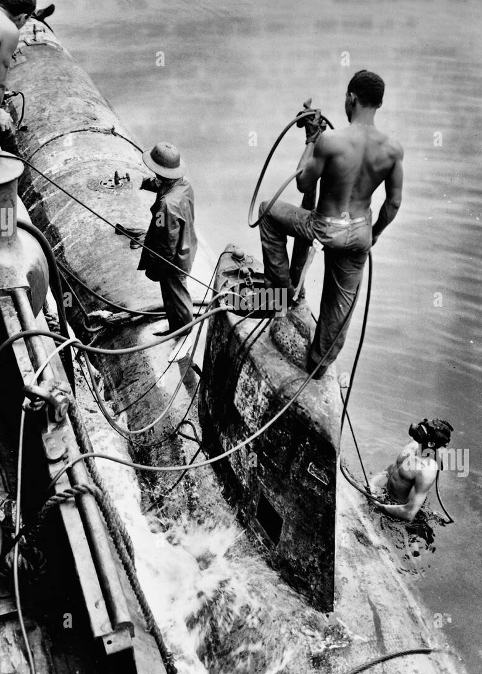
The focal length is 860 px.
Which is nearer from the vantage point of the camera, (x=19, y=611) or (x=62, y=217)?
(x=19, y=611)

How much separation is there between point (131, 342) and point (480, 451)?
4.09m

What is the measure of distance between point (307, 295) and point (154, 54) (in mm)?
8539

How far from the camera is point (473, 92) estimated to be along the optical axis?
15912 mm

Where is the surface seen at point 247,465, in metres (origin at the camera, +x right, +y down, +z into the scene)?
(0.05, 0.99, 6.63)

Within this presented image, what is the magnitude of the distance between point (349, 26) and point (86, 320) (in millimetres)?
12250

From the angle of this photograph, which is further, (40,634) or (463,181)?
(463,181)

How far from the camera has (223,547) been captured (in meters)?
6.75

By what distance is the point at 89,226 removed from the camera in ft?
29.7

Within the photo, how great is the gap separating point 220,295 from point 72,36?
558 inches

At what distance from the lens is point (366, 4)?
1835 cm

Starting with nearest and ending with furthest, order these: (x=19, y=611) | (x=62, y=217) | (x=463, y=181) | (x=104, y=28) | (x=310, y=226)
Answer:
(x=19, y=611) < (x=310, y=226) < (x=62, y=217) < (x=463, y=181) < (x=104, y=28)

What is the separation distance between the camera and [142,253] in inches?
289

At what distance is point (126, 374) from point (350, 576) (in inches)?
110

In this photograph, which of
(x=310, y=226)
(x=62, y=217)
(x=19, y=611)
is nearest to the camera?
(x=19, y=611)

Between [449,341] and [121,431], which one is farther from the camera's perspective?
[449,341]

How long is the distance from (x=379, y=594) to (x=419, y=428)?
5.01ft

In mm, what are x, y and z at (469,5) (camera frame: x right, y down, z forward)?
(4746, -6882, 17775)

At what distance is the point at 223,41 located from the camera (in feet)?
60.1

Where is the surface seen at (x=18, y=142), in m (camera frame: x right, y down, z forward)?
(-2.69, -2.34, 10.41)

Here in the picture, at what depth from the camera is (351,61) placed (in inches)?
671

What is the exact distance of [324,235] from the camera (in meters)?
5.59

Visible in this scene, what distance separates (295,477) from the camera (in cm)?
607
